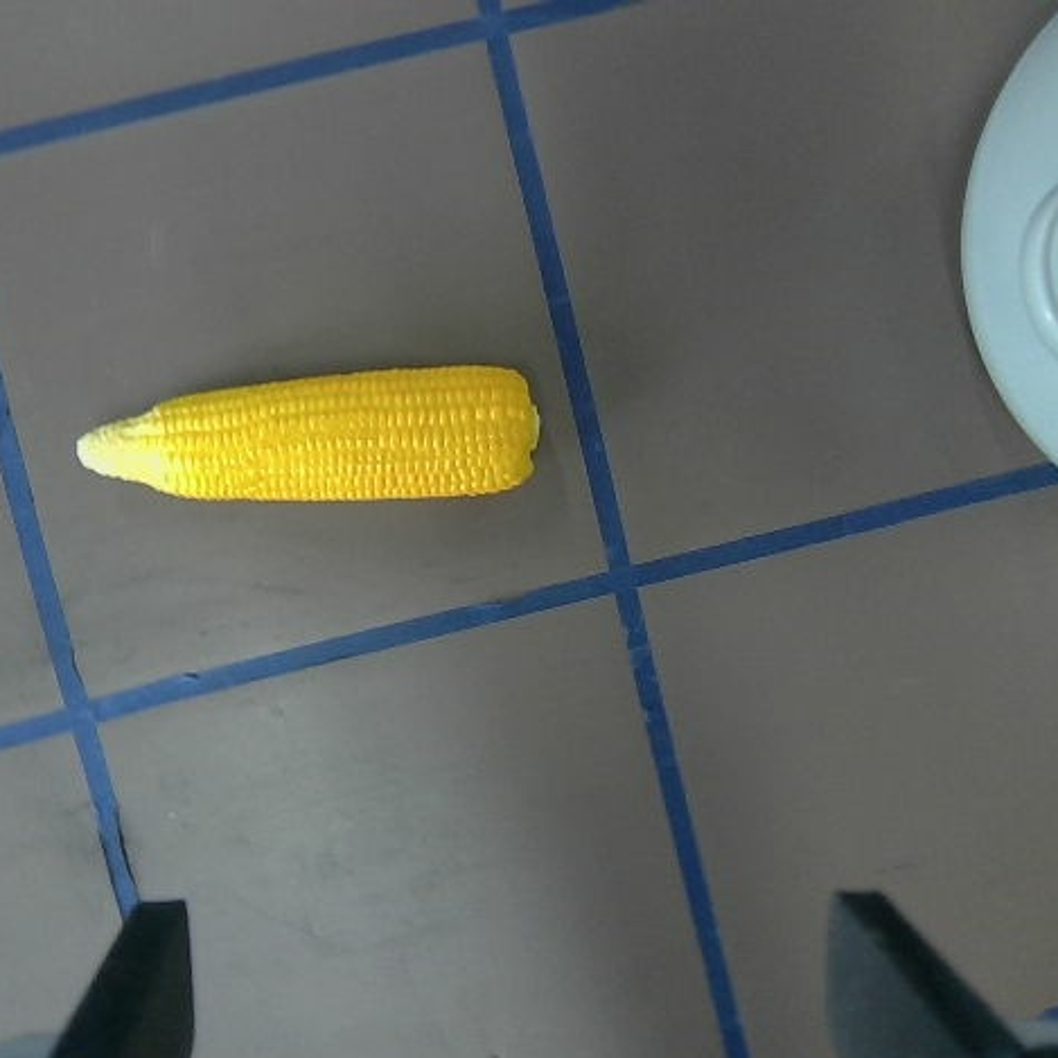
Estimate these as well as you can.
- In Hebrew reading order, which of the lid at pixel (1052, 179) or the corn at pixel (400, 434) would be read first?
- The lid
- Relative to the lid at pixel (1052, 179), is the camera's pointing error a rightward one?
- No
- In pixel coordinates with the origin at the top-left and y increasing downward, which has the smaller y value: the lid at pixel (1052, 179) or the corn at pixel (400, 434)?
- The lid
